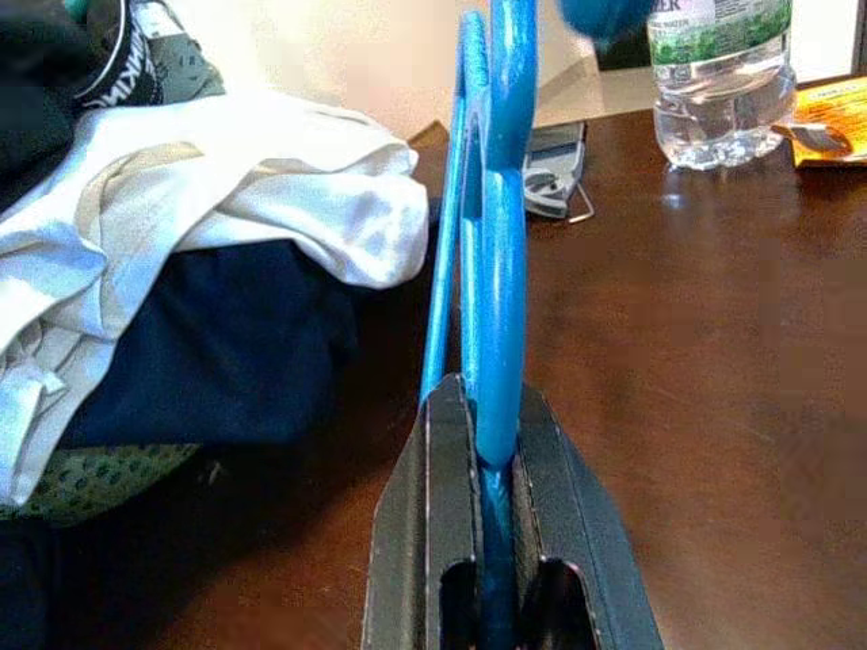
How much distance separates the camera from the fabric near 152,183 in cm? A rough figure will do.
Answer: about 21 cm
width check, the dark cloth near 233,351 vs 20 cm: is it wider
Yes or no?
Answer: no
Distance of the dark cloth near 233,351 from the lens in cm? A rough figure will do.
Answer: about 23 cm
